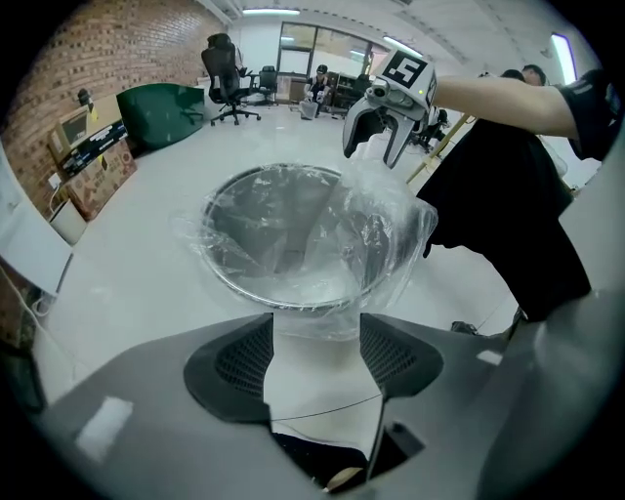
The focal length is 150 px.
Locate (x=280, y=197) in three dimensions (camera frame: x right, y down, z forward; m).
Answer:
(-0.065, -0.088, 0.267)

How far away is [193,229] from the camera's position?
0.477 metres

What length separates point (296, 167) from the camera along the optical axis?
0.818 feet

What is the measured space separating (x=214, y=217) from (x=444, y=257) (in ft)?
3.034

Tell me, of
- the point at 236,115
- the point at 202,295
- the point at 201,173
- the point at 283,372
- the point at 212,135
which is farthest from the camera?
the point at 236,115

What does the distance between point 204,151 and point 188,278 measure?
1124 mm

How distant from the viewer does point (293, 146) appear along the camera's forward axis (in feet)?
3.616

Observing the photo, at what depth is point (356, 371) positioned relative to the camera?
1.032 ft

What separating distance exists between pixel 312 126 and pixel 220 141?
1270 mm

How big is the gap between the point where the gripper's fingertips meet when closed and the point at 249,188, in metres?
0.222

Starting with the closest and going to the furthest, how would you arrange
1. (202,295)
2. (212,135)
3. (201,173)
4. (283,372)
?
(283,372) < (202,295) < (201,173) < (212,135)

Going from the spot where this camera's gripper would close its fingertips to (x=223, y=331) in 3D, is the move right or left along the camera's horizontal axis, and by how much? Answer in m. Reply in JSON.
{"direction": "left", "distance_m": 0.051}

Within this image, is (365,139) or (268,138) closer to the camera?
(365,139)

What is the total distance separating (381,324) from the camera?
0.239 feet

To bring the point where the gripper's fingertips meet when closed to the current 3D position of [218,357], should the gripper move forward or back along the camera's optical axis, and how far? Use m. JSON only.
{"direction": "back", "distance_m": 0.069}

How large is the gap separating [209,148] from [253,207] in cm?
128.0

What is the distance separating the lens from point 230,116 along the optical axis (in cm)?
178.4

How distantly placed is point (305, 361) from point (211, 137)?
1.950m

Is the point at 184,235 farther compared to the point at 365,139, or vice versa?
the point at 184,235

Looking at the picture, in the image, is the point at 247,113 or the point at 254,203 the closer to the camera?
the point at 254,203

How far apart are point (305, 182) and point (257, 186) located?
0.087m

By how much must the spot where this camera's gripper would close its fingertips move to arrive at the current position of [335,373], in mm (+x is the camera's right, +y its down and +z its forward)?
(44, 280, 197)

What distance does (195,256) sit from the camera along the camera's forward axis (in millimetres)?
420

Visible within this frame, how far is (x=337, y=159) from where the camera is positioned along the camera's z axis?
106.4cm

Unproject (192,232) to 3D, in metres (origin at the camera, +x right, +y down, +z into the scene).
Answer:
(-0.467, -0.044, 0.469)

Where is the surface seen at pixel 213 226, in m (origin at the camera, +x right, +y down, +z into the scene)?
(-0.130, -0.023, 0.166)

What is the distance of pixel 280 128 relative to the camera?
148.6 cm
